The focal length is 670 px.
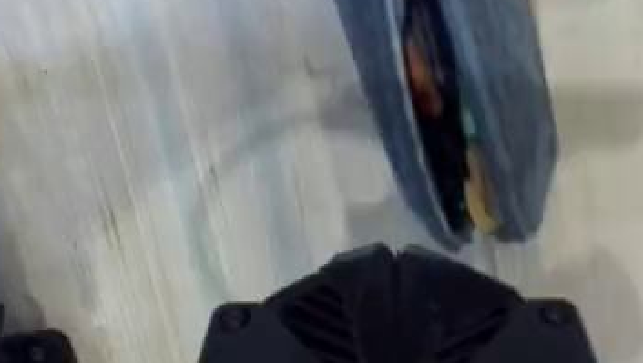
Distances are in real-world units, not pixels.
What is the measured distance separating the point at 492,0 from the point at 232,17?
15.0cm

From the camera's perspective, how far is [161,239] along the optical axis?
1.245 ft

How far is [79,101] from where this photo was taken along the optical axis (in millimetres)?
370

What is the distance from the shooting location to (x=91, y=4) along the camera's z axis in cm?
35.9

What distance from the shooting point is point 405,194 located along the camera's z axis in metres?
0.31

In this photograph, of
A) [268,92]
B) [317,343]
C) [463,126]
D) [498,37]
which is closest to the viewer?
[317,343]

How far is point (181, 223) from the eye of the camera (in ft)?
1.23

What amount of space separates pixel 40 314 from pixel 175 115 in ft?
0.47

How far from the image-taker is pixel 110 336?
39.5cm

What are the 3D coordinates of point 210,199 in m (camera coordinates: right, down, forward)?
(-0.060, 0.010, 0.371)

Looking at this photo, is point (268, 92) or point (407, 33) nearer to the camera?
point (407, 33)

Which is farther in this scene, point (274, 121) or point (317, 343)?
point (274, 121)

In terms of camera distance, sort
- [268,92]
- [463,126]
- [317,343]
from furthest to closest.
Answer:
[268,92] > [463,126] > [317,343]

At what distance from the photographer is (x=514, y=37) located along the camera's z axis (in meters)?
0.25

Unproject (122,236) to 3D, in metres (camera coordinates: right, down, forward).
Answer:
(-0.109, 0.031, 0.382)

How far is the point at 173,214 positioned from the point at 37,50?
0.11 metres

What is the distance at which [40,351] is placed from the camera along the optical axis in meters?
0.39

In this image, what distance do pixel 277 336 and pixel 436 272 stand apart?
0.143 feet

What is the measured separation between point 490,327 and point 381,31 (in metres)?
0.14

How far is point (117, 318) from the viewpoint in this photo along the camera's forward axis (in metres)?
0.39

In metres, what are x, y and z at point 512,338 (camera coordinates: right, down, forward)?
(0.044, 0.036, 0.147)

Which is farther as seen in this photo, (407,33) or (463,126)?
(463,126)

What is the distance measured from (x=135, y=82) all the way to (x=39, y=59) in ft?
0.17
